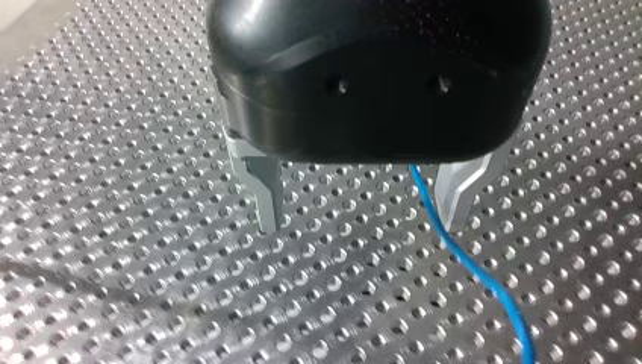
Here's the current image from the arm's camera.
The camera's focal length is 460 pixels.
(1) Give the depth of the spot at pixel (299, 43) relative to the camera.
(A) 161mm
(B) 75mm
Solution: B
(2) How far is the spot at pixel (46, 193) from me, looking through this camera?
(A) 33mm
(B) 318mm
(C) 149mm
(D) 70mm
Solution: B
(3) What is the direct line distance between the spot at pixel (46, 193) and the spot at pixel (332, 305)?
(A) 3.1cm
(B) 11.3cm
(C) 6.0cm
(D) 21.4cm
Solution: D
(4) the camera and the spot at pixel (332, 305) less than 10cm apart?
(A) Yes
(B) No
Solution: B
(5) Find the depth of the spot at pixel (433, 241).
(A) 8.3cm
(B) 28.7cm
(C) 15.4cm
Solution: B
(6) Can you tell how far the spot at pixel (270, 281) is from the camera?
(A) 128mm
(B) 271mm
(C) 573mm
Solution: B
